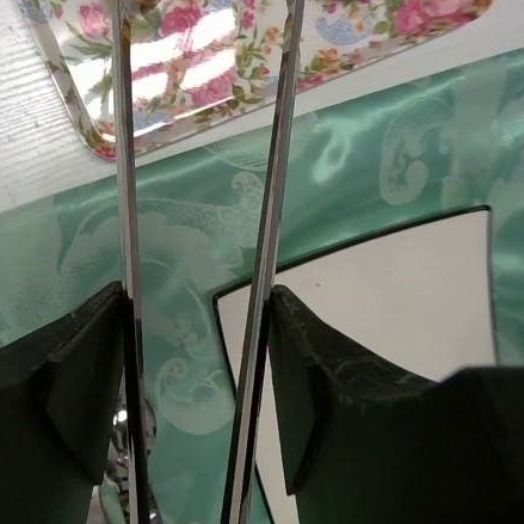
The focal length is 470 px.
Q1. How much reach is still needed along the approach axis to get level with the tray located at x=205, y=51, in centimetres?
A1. approx. 19.2 cm

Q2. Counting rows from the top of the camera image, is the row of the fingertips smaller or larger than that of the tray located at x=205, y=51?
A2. larger

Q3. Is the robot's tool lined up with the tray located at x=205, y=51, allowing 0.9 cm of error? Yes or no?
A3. no

